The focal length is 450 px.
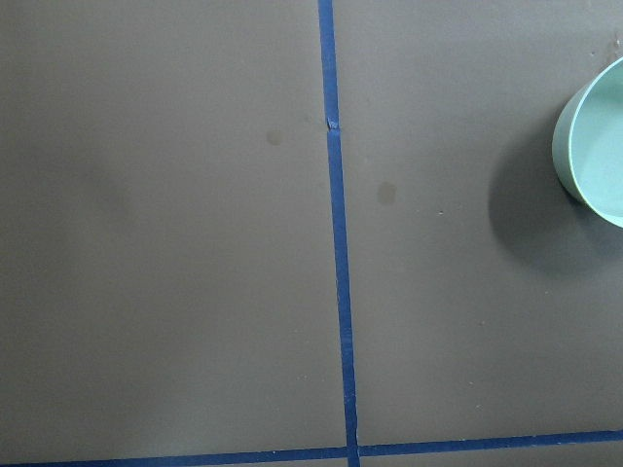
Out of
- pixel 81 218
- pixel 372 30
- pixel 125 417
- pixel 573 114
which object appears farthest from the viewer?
pixel 125 417

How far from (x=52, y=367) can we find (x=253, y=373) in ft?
0.524

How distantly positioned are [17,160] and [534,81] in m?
0.380

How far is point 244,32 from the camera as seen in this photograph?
0.318 metres

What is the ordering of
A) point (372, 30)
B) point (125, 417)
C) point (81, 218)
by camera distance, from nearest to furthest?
point (372, 30) < point (81, 218) < point (125, 417)

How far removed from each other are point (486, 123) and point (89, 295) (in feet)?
1.062

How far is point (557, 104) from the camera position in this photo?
12.74 inches

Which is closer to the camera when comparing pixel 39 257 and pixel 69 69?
pixel 69 69

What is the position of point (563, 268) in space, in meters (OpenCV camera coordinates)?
(0.190, 0.024, 0.341)

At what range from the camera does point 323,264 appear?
343mm

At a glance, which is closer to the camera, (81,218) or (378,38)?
(378,38)

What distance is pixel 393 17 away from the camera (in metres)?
0.316

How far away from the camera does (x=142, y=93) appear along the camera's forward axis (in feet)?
1.068

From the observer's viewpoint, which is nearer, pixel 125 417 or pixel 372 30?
pixel 372 30

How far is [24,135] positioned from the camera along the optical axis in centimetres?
33.1

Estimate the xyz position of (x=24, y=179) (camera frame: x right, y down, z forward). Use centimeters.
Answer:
(-21.3, -4.2, 33.6)

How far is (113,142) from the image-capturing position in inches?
13.03

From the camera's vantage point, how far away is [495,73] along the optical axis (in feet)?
1.053

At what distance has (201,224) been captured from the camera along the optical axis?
0.339 m

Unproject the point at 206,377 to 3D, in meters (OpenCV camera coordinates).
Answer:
(-0.083, 0.111, 0.357)

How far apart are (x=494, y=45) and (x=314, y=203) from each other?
0.554 ft

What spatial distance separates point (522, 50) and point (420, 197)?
4.88 inches

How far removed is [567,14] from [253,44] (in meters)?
0.220
